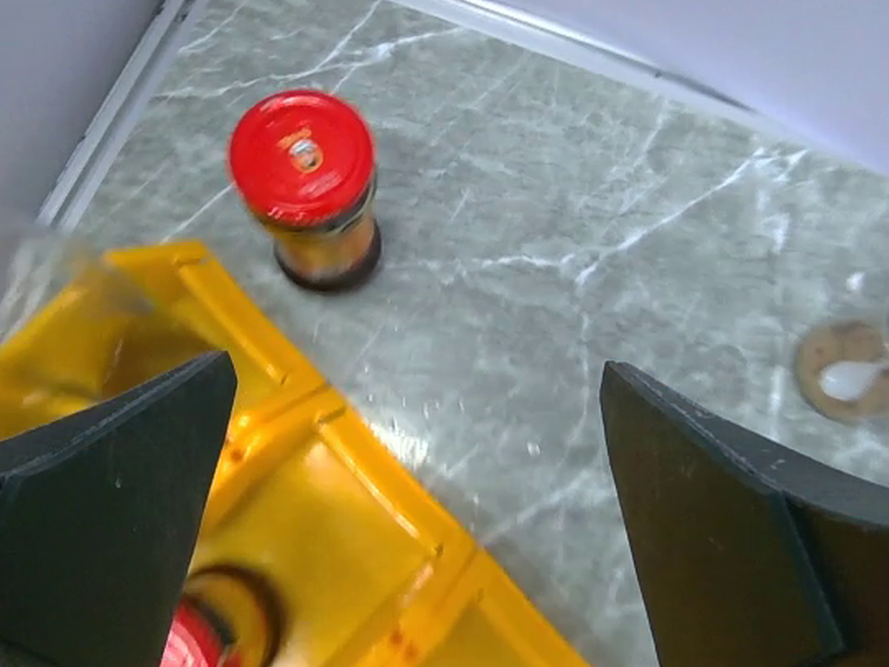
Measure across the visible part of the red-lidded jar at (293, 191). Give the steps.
Real size ≈ 6.0 cm
Edge pixels: (242, 196), (375, 185)
Size in the image = √((375 − 242)² + (196 − 185)²) = 133 px
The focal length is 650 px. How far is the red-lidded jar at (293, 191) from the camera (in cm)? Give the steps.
Distance = focal length × real size ÷ size in the image = 650 × 6.0 ÷ 133 = 29.3 cm
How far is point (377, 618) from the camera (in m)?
0.32
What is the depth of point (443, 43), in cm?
47.2
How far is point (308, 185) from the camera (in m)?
0.29
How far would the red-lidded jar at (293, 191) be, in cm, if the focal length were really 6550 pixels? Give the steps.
Distance = focal length × real size ÷ size in the image = 6550 × 6.0 ÷ 133 = 295.5 cm
